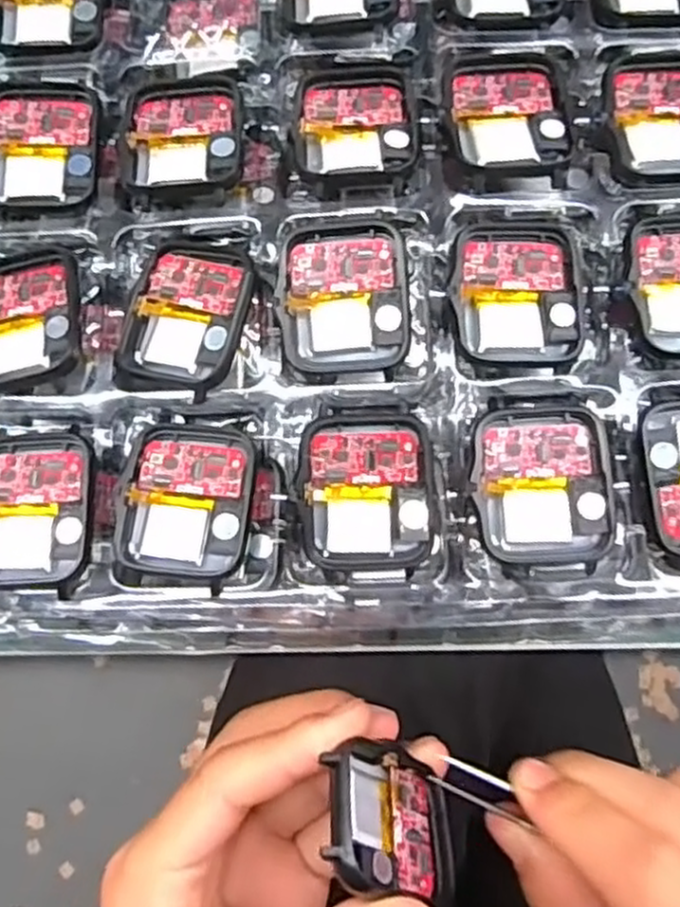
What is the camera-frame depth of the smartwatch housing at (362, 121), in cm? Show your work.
Edge pixels: (295, 135), (415, 135)
Real size parallel to the image plane ≈ 3.7 cm
Size in the image = 415 − 295 = 120 px
Focal length ≈ 740 px
Distance from the camera = focal length × real size / size in the image = 740 × 3.7 / 120 = 22.8 cm
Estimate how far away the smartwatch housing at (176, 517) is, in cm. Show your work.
Edge pixels: (185, 428), (185, 585)
Real size parallel to the image plane ≈ 4.5 cm
Size in the image = 585 − 428 = 157 px
Distance from the camera = focal length × real size / size in the image = 740 × 4.5 / 157 = 21.2 cm
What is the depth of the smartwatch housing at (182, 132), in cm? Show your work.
Edge pixels: (121, 142), (243, 142)
Real size parallel to the image plane ≈ 3.8 cm
Size in the image = 243 − 121 = 122 px
Distance from the camera = focal length × real size / size in the image = 740 × 3.8 / 122 = 23.0 cm
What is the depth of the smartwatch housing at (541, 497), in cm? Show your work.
Edge pixels: (541, 410), (541, 567)
Real size parallel to the image plane ≈ 4.4 cm
Size in the image = 567 − 410 = 157 px
Distance from the camera = focal length × real size / size in the image = 740 × 4.4 / 157 = 20.7 cm
